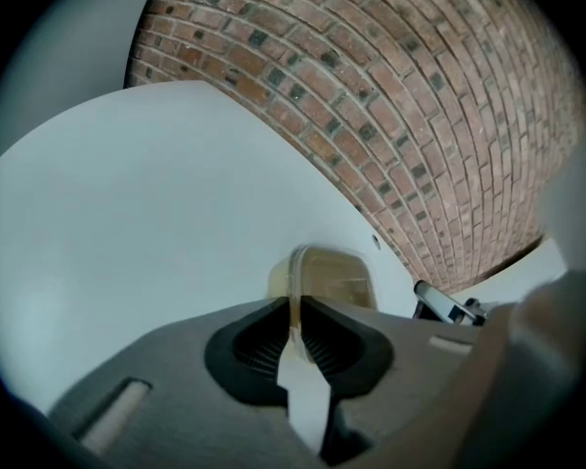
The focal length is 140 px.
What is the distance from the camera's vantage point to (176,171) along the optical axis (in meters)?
0.137

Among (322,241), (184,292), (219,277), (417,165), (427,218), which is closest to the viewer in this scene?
(184,292)

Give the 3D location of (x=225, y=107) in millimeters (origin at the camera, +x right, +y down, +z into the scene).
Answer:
(-157, -292, 250)

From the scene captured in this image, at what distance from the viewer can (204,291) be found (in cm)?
11.5

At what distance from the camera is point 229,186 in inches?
7.10

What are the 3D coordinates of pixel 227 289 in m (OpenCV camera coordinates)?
(-0.063, 0.053, 0.129)

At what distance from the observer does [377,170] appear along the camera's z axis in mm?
364

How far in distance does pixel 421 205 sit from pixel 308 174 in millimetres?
420

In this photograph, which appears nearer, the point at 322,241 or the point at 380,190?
the point at 322,241

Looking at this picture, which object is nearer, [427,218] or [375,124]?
[375,124]

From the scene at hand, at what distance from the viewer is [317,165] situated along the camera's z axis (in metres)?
0.396

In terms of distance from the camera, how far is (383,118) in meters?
0.261

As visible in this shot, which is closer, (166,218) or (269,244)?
(166,218)

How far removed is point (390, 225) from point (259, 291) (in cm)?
54.8

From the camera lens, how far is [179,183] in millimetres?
135

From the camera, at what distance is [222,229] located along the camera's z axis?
152mm

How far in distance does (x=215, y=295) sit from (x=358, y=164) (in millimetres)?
438

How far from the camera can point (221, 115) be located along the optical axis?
23.1cm

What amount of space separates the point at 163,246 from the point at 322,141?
402 mm

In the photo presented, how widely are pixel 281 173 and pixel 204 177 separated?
0.487 ft

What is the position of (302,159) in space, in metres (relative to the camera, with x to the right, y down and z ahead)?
(0.025, -0.201, 0.359)

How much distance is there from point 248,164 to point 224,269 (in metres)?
0.175

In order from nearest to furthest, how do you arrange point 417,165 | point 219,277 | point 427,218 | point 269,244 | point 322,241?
point 219,277 → point 269,244 → point 322,241 → point 417,165 → point 427,218
